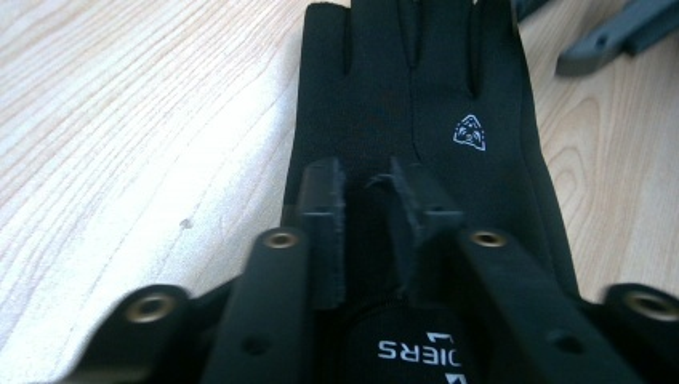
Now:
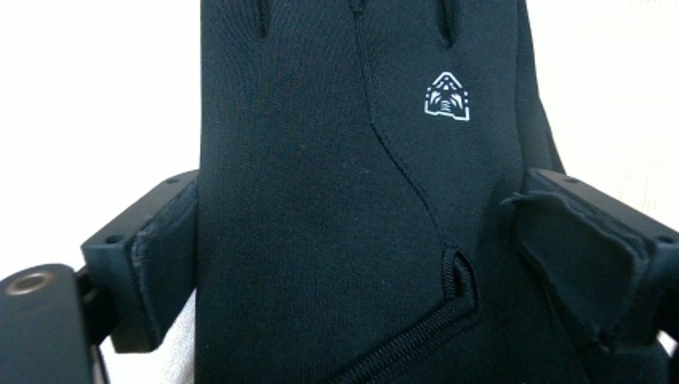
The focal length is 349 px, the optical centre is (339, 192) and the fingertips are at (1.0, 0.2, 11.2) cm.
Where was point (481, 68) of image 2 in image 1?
[495, 115]
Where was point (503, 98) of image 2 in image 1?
[510, 139]
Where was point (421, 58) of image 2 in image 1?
[454, 103]
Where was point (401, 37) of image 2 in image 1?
[440, 87]
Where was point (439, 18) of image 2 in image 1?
[468, 78]
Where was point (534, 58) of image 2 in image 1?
[534, 113]
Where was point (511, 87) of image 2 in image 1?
[517, 131]
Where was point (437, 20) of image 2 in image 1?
[467, 79]
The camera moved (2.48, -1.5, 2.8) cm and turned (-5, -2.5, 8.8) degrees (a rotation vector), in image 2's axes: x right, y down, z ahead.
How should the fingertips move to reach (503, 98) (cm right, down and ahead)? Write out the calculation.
In image 1: (510, 139)
Lens distortion: small
With the camera's turn undone = (510, 139) rotated by (5, 2.5, -8.8) degrees = (520, 78)
Shift in y = 78 - 98 = -20 px
Pixels from centre = 78 - 192 = -114 px
Depth = (focal length · move down - pixels from centre · move ahead) / shift = (349 · (-1.5) - (-114) · 2.8) / (-20) = (-523.5 - (-319.2)) / (-20) = -204.3 / (-20) = 10.2 cm
Right of the camera = (x - centre x) · depth / focal length = (503 - 339) · 10.2 / 349 = 4.8 cm
Down from the camera = (y - centre y) · depth / focal length = (98 - 192) · 10.2 / 349 = -2.7 cm
From the fingertips = (right, down, depth) - fingertips = (4.8, -2.7, 10.2) - (1.0, 0.2, 11.2) = (3.8, -2.9, -1.0) cm
Is that point where the fingertips would close? no
